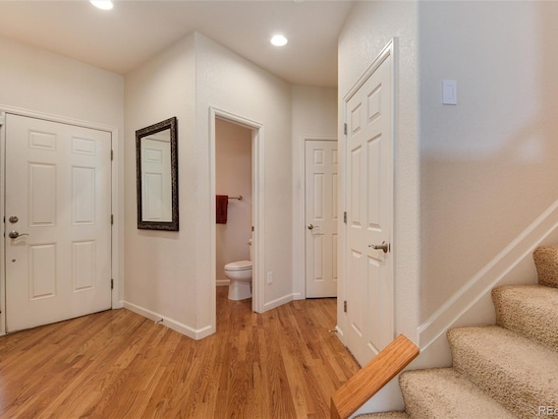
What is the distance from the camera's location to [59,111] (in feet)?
8.62

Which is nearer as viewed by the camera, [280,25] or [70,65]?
[280,25]

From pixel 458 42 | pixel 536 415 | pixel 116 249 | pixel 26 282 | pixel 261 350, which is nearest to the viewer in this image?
pixel 536 415

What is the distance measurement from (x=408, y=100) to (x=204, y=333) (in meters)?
2.26

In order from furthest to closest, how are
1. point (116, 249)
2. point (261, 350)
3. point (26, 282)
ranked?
point (116, 249)
point (26, 282)
point (261, 350)

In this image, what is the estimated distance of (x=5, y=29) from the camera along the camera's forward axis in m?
2.24

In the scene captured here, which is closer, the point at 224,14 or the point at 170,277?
the point at 224,14

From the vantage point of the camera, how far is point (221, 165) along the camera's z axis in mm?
3834

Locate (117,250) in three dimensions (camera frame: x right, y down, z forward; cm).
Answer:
(-179, 46, 296)

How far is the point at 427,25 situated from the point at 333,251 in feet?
8.00

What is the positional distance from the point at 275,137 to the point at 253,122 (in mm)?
337

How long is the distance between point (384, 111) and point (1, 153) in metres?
3.13

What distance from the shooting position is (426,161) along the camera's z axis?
46.5 inches

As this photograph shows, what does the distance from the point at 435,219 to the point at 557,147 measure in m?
0.74

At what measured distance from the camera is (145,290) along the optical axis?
8.89 feet

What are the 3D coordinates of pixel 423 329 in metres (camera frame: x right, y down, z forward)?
(0.68, 0.56, 1.18)

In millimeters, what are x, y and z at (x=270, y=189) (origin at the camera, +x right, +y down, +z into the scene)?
(-85, -218, 2841)

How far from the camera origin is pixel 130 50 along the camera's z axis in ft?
8.32

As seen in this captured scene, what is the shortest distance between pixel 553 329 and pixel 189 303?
2282 mm

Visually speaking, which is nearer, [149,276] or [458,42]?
[458,42]

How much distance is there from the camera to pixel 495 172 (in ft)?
3.96

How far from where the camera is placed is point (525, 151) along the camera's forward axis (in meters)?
1.22

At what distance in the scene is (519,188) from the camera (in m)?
1.21
